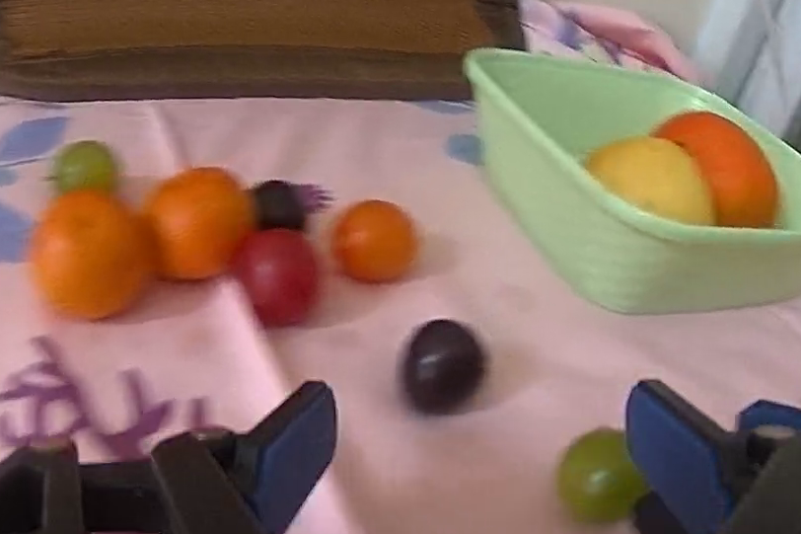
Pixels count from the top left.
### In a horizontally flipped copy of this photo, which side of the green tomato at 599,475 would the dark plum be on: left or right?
right

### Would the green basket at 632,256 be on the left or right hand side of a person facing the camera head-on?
left

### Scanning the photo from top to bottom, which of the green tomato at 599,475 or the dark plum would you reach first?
the dark plum

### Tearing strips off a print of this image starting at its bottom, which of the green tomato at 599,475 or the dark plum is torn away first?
the green tomato

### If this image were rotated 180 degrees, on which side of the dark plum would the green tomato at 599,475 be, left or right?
left

